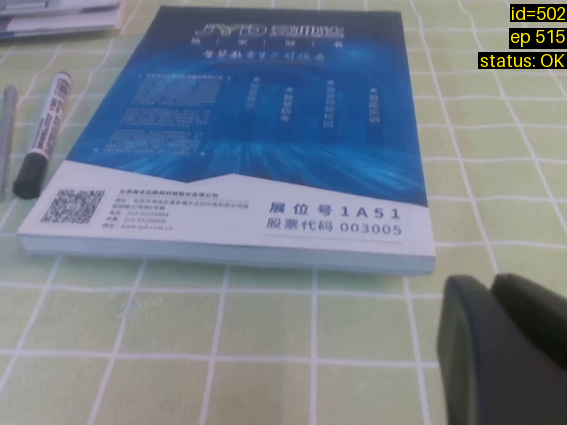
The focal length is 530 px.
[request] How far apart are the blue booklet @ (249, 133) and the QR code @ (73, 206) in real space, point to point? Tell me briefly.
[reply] About 11 cm apart.
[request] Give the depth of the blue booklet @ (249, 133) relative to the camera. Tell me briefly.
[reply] About 34 cm from the camera.
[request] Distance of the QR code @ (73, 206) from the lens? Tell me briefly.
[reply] 29 cm from the camera.
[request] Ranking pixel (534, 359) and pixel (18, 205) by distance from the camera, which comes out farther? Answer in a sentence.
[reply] The more distant is pixel (18, 205).
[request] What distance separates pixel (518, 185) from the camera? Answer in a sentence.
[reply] I'd say 34 cm.
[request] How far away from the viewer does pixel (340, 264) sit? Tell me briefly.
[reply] Roughly 27 cm from the viewpoint.
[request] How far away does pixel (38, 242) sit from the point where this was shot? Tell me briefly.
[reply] About 28 cm from the camera.
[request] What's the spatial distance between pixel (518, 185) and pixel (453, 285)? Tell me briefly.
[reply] About 26 cm.
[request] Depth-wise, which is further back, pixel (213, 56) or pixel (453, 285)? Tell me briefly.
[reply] Probably pixel (213, 56).
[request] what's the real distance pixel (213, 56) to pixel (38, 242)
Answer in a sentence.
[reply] They're about 20 cm apart.
